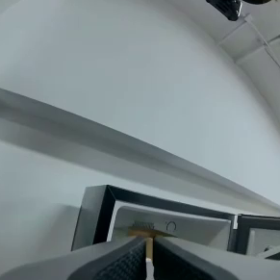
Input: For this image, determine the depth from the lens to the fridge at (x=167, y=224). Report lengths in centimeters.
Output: 47.7 cm.
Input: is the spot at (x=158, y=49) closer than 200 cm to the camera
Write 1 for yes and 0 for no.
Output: 1
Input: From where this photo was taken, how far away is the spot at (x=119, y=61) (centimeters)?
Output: 68.5 cm.
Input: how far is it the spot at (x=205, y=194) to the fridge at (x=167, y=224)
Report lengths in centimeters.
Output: 56.2 cm.
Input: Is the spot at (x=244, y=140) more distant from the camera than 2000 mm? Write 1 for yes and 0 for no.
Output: 0
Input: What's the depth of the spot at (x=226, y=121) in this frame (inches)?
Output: 39.4 in.
